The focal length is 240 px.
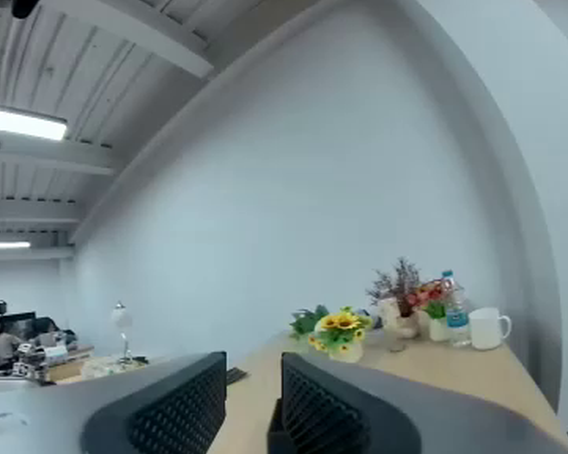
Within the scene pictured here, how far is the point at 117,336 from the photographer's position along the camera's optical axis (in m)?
2.40

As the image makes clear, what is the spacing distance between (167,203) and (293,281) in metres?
1.32

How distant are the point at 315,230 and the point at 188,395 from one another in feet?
4.14

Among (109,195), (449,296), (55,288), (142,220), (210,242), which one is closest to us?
(449,296)

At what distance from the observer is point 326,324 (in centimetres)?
74.0

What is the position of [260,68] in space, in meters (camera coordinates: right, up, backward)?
(-0.147, 1.136, -1.522)

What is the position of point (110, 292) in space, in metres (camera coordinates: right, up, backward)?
(-2.163, -0.824, -2.458)

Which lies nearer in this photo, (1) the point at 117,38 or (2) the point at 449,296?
(2) the point at 449,296

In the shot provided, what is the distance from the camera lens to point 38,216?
237.7cm

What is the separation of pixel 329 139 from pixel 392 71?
51.6cm

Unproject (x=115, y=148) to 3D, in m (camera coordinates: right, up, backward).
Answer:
(-1.909, 0.934, -2.275)

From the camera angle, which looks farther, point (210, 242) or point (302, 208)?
point (210, 242)

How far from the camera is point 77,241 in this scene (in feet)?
10.05

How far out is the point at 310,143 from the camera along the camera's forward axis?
1.34 metres

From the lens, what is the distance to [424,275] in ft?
3.48

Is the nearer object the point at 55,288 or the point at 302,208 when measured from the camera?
the point at 302,208

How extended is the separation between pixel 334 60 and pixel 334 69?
6.9 cm

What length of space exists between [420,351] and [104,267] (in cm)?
333.9

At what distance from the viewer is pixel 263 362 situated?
87.1 centimetres

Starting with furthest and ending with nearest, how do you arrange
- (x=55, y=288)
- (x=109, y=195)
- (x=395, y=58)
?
(x=55, y=288) > (x=109, y=195) > (x=395, y=58)

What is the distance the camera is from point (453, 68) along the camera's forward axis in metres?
0.92

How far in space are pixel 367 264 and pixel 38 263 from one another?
16.281 ft

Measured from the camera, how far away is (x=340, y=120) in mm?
1263
